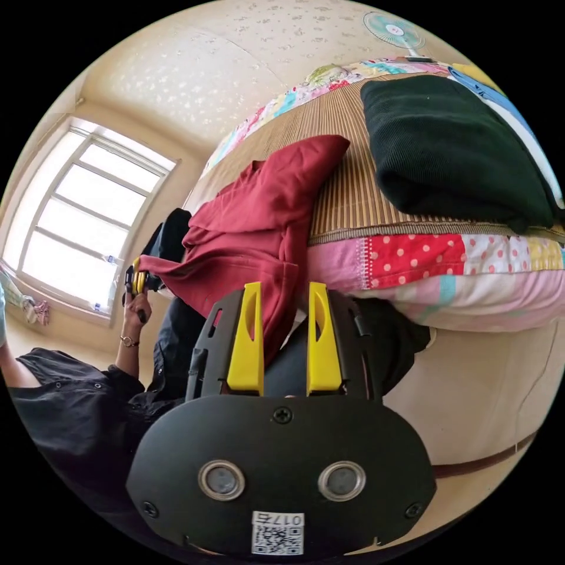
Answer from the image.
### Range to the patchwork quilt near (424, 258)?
5.6 inches

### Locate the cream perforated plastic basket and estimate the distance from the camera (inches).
no cream perforated plastic basket in view

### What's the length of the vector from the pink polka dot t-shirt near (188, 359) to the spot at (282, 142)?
no pink polka dot t-shirt in view

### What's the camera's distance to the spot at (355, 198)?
8.1 inches

